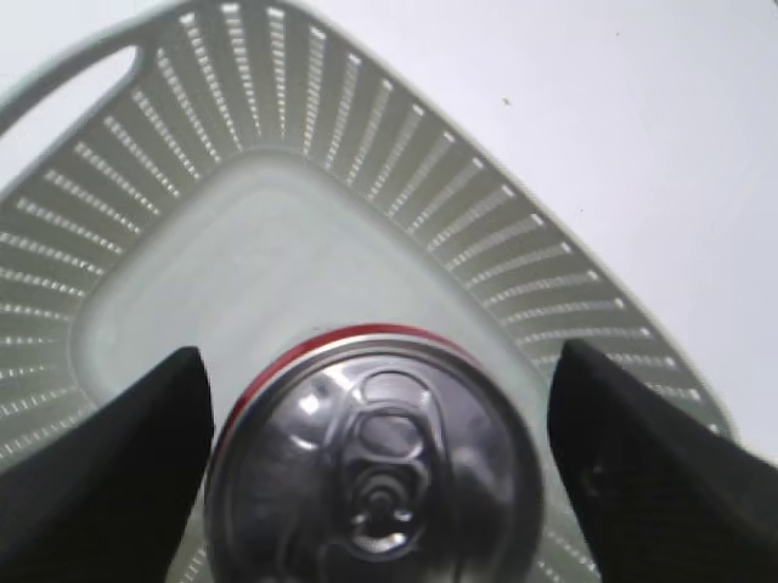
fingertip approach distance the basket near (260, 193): 12.5 cm
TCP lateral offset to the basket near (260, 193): left: 4.6 cm
